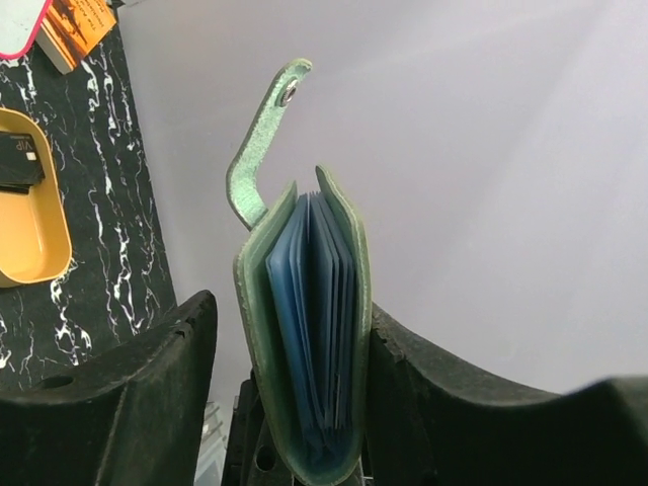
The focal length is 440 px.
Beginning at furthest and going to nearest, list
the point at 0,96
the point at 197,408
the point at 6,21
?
the point at 0,96, the point at 6,21, the point at 197,408

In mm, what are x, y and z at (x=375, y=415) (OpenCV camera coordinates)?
(12, 40, 101)

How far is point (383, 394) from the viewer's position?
0.09 m

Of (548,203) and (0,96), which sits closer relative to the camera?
(0,96)

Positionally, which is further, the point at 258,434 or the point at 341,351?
the point at 258,434

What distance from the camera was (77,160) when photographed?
23.16 inches

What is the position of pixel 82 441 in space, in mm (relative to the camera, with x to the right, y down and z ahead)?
(-29, 24, 49)

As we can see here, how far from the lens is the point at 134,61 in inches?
30.65

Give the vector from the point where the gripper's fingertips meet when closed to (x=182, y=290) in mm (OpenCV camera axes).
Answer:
(-238, 65, 615)

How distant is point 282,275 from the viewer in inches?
4.28

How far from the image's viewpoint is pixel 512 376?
655 mm

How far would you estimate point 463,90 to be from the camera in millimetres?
655

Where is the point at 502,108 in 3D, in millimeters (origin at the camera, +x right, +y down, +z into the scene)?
(252, -190, 642)

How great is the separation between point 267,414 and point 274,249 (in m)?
0.04

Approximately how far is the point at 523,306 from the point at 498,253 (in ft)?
0.27

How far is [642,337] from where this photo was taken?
1.988 ft

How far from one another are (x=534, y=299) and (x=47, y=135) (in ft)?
2.30

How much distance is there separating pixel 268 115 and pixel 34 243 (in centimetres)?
47.3

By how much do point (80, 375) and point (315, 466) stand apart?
75 millimetres

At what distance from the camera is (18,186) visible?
0.47m

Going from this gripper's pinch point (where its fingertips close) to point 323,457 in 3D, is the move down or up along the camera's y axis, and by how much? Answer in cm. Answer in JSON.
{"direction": "down", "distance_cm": 4.2}

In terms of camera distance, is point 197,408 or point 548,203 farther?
point 548,203

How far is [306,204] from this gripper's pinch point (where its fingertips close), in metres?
0.04

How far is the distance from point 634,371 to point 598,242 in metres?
0.18

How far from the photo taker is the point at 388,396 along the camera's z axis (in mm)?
90

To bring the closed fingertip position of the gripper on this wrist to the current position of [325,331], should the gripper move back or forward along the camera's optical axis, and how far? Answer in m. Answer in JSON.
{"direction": "back", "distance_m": 0.036}

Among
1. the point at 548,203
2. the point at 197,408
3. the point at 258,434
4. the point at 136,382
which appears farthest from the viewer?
the point at 548,203
